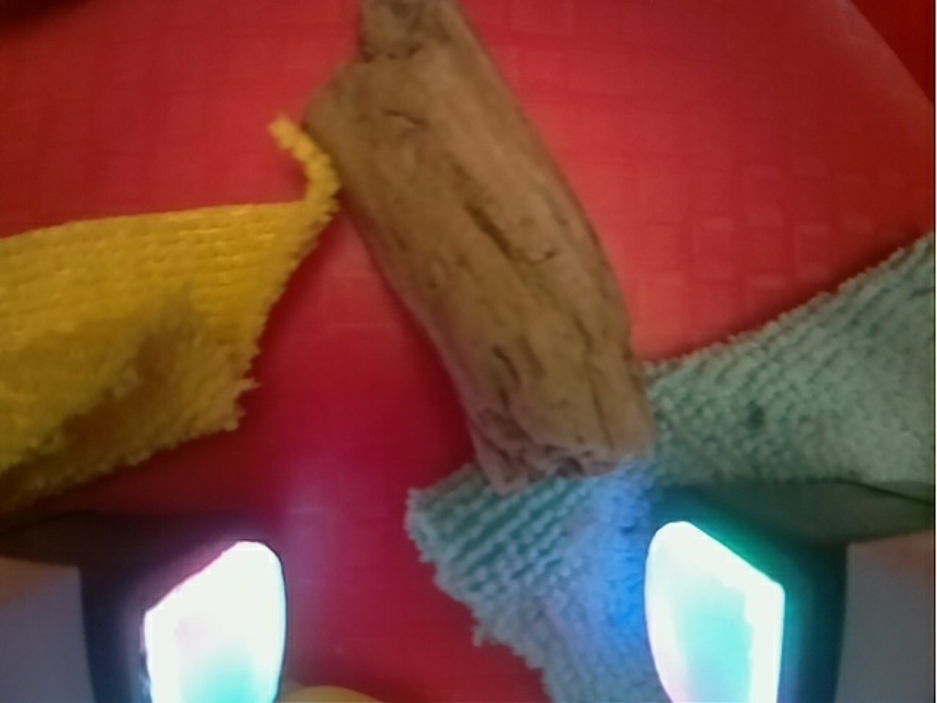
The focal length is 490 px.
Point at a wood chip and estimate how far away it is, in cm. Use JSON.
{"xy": [491, 264], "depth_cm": 5.0}
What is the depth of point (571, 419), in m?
0.050
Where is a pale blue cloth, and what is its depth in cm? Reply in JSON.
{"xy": [762, 441], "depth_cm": 6.4}
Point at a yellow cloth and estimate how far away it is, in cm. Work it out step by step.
Pixel: (125, 330)
Edges: (114, 218), (206, 434)
Size in the image = sqrt((206 - 114)**2 + (434 - 218)**2) = 235 px
True size ~ 3.1 cm
Distance = focal length * true size / size in the image = 490 * 3.1 / 235 = 6.5 cm
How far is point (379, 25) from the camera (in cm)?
5.7
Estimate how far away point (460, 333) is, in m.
0.052
